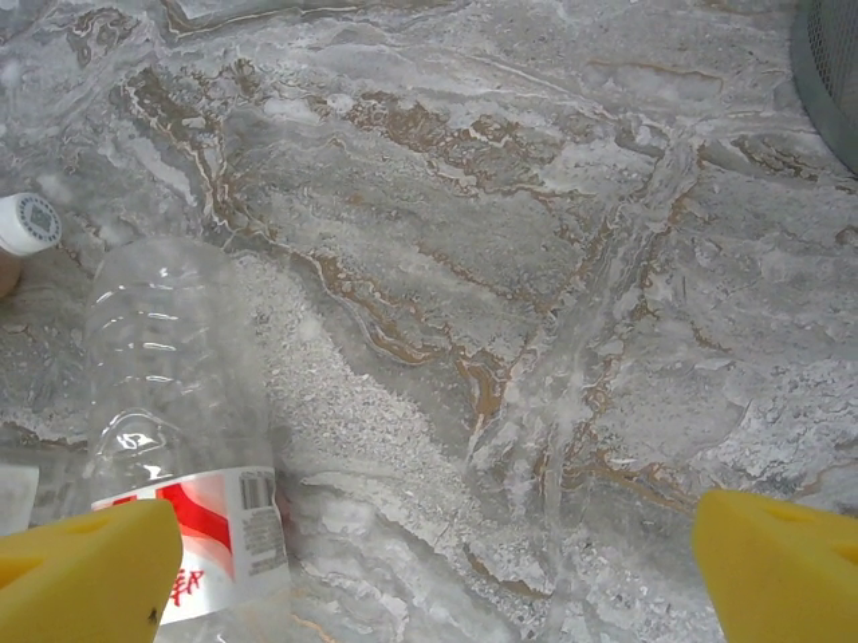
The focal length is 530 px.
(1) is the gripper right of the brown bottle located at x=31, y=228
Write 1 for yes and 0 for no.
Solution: 1
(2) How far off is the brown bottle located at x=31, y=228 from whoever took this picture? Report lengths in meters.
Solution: roughly 0.267 meters
